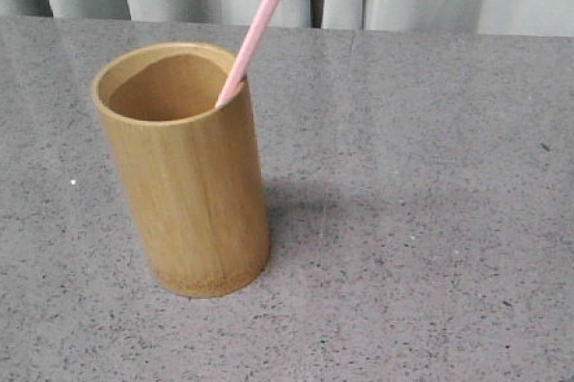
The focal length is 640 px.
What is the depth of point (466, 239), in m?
0.431
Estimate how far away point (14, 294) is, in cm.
39.6
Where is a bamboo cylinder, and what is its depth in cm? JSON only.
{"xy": [186, 157], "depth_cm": 31.5}
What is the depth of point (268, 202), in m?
0.458
